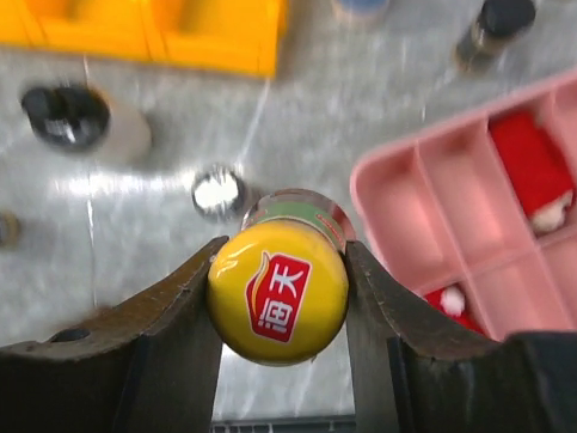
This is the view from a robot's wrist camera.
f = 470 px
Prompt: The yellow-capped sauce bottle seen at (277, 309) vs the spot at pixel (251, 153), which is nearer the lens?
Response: yellow-capped sauce bottle seen at (277, 309)

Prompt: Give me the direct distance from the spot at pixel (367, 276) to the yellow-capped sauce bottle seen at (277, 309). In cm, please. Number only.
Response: 2

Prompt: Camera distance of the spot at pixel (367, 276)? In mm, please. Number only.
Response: 108

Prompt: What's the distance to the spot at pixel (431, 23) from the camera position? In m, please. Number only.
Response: 0.45

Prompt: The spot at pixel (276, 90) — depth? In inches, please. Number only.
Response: 18

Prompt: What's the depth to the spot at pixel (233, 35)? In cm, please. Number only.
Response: 47

